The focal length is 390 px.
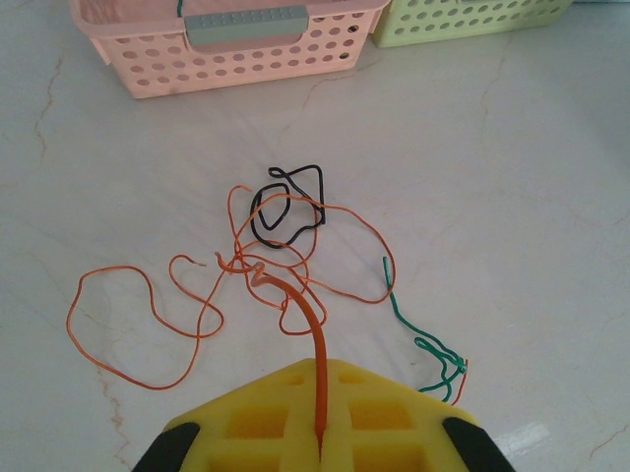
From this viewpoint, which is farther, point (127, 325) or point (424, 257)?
point (424, 257)

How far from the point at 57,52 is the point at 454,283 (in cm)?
37.3

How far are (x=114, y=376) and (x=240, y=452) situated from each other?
241mm

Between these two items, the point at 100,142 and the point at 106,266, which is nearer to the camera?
the point at 106,266

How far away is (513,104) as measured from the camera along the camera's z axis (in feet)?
1.170

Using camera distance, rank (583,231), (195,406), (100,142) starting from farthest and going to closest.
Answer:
(583,231) → (100,142) → (195,406)

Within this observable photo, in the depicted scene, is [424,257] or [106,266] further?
[424,257]

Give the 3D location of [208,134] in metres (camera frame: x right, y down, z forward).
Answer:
(-0.087, -0.082, 0.312)

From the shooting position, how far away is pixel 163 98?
1.036 ft

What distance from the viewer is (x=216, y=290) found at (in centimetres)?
28.0

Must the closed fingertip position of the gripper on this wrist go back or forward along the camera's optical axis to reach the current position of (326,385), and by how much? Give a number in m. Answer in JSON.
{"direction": "back", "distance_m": 0.018}

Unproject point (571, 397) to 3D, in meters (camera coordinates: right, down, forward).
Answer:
(0.193, 0.122, 0.289)

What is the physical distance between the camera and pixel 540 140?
34.9 cm

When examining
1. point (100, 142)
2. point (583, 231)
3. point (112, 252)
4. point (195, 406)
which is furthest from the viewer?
point (583, 231)

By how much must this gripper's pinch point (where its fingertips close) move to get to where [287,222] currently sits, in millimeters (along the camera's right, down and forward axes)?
(-23, -45, 207)

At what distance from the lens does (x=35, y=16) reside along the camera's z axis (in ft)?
1.059

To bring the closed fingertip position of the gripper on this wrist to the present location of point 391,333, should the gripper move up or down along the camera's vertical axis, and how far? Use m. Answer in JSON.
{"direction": "down", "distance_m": 0.038}

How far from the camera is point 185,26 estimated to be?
0.239 m

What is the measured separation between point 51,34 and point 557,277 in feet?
1.525

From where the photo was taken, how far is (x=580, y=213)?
333 mm

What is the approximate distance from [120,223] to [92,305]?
2.41 inches

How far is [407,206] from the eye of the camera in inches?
12.43

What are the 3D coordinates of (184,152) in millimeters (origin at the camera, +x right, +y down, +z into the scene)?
(-104, -65, 305)

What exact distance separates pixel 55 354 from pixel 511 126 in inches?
15.98

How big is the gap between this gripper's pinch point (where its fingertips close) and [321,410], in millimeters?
27

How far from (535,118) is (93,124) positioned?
38.4 centimetres

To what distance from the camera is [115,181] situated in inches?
11.54
